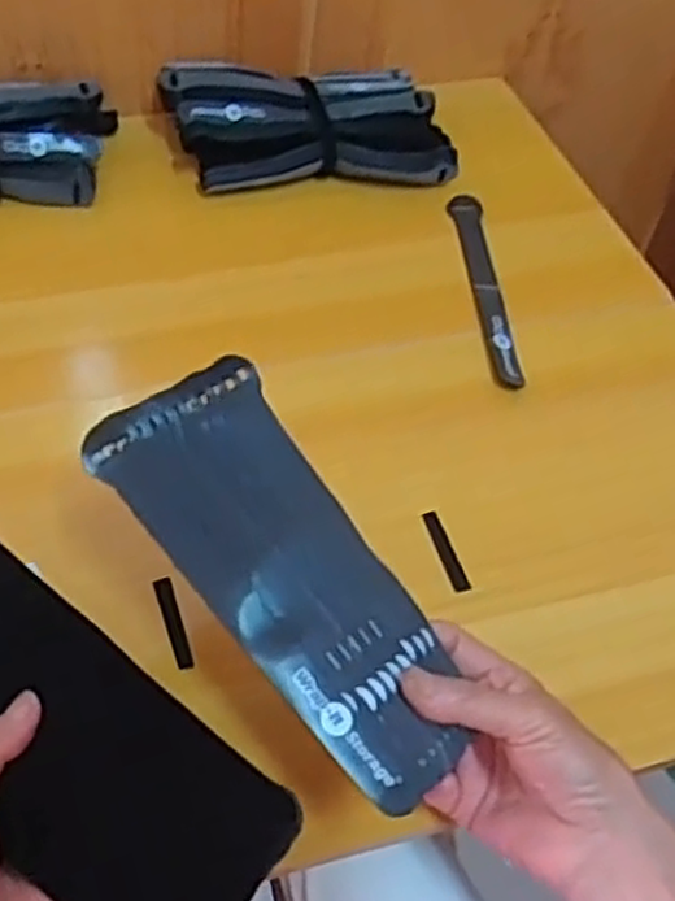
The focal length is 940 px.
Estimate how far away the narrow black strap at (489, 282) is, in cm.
68.4
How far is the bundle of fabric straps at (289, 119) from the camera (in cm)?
74.3
